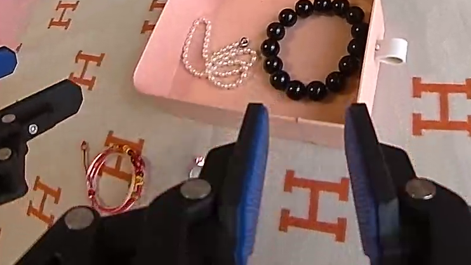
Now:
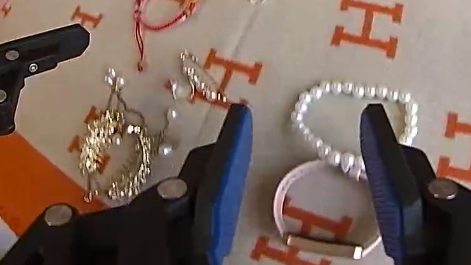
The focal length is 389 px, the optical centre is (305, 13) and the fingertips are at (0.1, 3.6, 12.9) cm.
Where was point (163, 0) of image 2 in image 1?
[112, 178]
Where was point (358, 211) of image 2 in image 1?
out of view
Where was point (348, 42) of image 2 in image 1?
[296, 228]
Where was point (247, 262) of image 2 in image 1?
out of view
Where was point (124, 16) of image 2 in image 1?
[80, 193]
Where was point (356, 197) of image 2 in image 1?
out of view
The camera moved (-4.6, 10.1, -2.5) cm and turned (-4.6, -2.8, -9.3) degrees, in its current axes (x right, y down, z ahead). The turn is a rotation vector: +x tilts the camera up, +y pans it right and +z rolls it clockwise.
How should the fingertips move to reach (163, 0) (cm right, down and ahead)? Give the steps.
In image 1: (112, 178)
Lens distortion: too large to triangulate
Depth by eye ~ 32.5 cm
Right of the camera ~ -12.5 cm
Down from the camera ~ -1.1 cm
Offset = (right, down, depth) - fingertips = (-12.5, -1.1, 32.5) - (0.1, 3.6, 12.9) = (-12.6, -4.7, 19.6) cm
Between the fingers? no
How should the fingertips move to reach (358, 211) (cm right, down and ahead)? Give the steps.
In image 1: out of view, so can't triangulate
Depth by eye ~ 20.3 cm
Right of the camera ~ 3.1 cm
Down from the camera ~ 11.5 cm
Offset = (right, down, depth) - fingertips = (3.1, 11.5, 20.3) - (0.1, 3.6, 12.9) = (3.0, 7.9, 7.4) cm
Between the fingers? no
